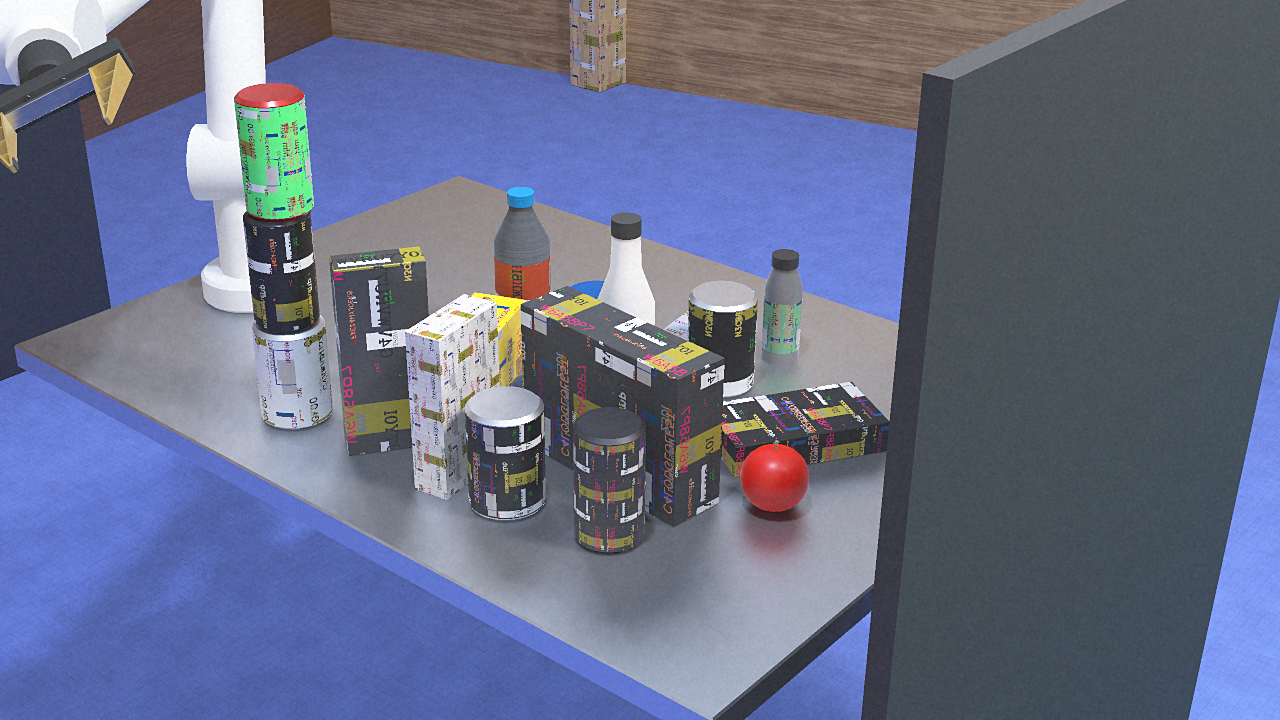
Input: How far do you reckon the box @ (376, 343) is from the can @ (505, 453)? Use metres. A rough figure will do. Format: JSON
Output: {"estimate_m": 0.2}
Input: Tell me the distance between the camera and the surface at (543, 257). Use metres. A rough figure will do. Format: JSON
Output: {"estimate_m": 1.8}
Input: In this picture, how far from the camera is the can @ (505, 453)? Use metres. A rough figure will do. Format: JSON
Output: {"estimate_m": 1.5}
